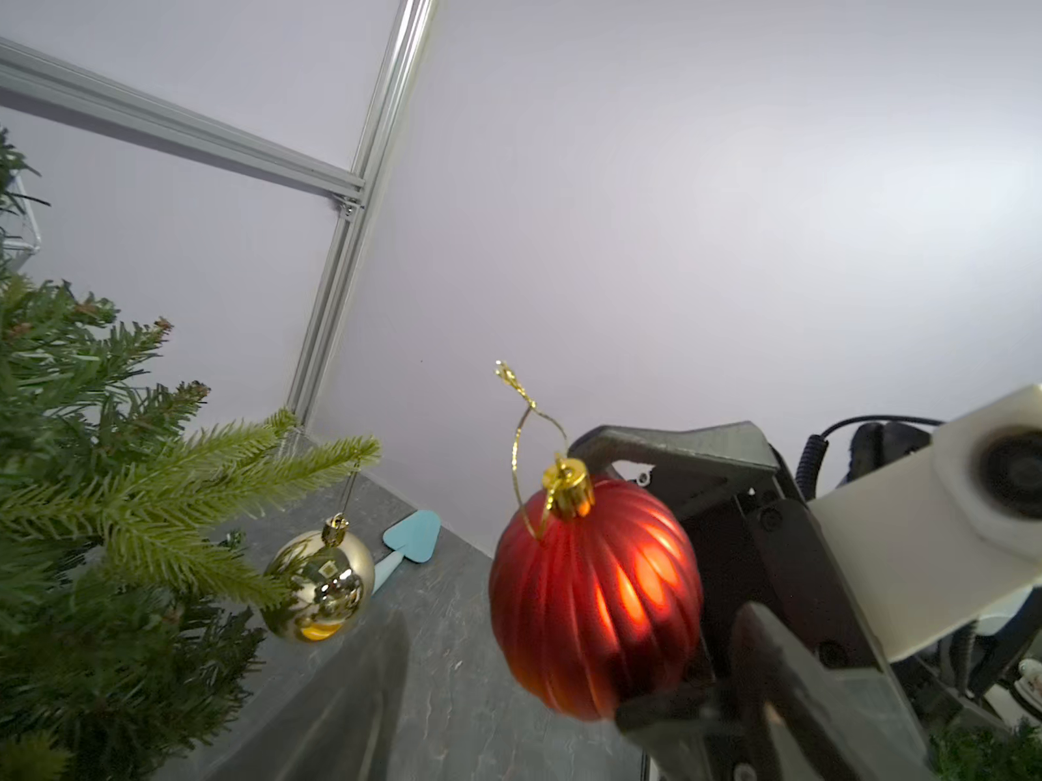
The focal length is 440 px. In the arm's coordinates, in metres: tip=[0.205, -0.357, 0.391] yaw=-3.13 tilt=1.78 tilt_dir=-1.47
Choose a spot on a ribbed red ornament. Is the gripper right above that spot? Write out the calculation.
Ribbed red ornament: pixel (594, 595)
Going straight down, the gripper lands at: (559, 633)
Offset right in the image ≈ 0.002 m
Offset up in the image ≈ -0.003 m
Image right, in the arm's axes = (cos(yaw), sin(yaw)) = (cos(-3.13), sin(-3.13)) = (-1.000, -0.012)
Image up, in the arm's axes = (-sin(yaw), cos(yaw)) = (0.012, -1.000)
Move = offset right · image right + offset up · image up = 0.002 · (-1.000, -0.012) + (-0.003) · (0.012, -1.000) = (-0.002, 0.003) m
Target = tip + move = (0.205, -0.357) + (-0.002, 0.003) = (0.203, -0.354) m
Distance to move = √((-0.002)² + 0.003²) = 0.004 m
Lined up (within 0.02 m)? 0.004 < 0.02, so yes
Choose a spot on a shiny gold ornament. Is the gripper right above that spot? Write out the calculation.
Shiny gold ornament: pixel (325, 567)
Going straight down, the gripper lands at: (559, 633)
Offset right in the image ≈ -0.088 m
Offset up in the image ≈ 0.134 m
Image right, in the arm's axes = (cos(yaw), sin(yaw)) = (cos(-3.13), sin(-3.13)) = (-1.000, -0.012)
Image up, in the arm's axes = (-sin(yaw), cos(yaw)) = (0.012, -1.000)
Move = offset right · image right + offset up · image up = -0.088 · (-1.000, -0.012) + 0.134 · (0.012, -1.000) = (0.090, -0.133) m
Target = tip + move = (0.205, -0.357) + (0.090, -0.133) = (0.295, -0.490) m
Distance to move = √(0.090² + (-0.133)²) = 0.161 m
Lined up (within 0.02 m)? 0.161 ≥ 0.02, so no
